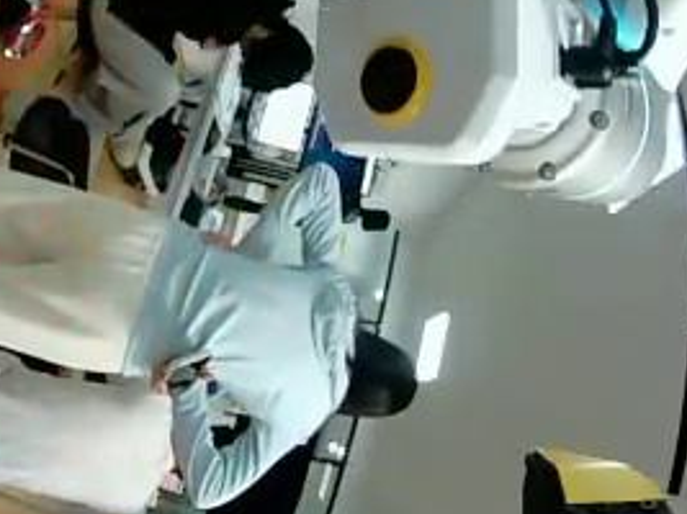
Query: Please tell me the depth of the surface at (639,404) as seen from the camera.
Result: ~1.872 m.
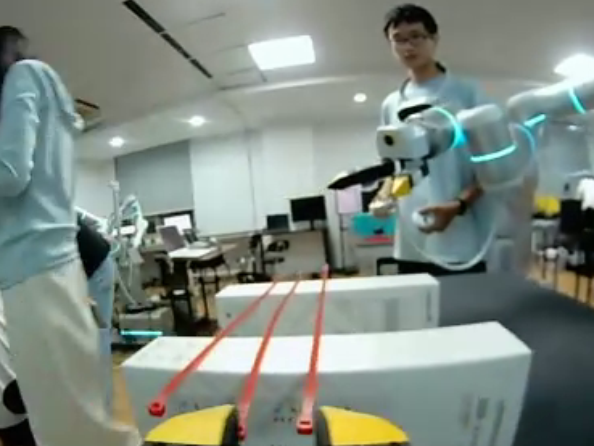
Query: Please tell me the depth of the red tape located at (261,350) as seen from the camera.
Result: ~0.218 m.
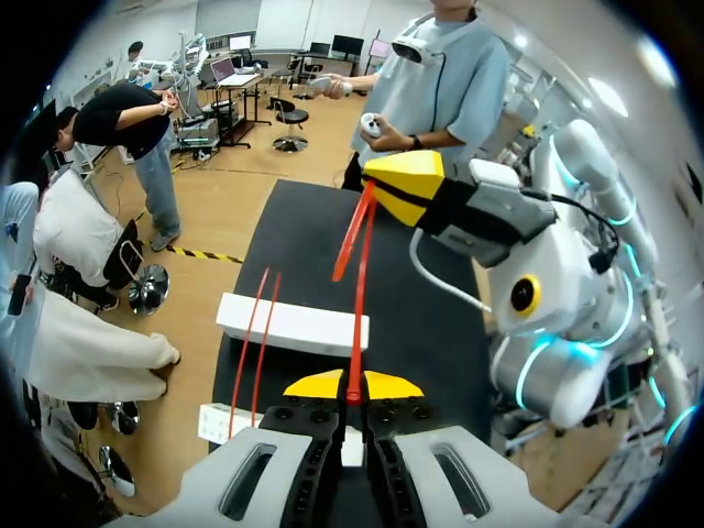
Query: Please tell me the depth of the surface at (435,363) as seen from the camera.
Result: ~0.524 m.
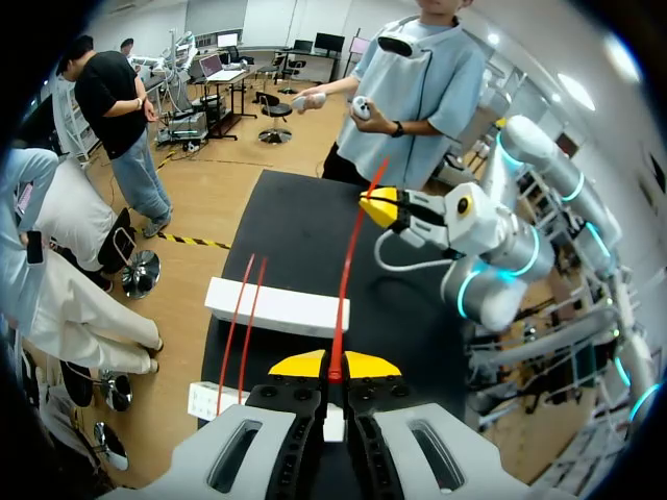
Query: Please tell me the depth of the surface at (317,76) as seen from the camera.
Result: ~3.199 m.
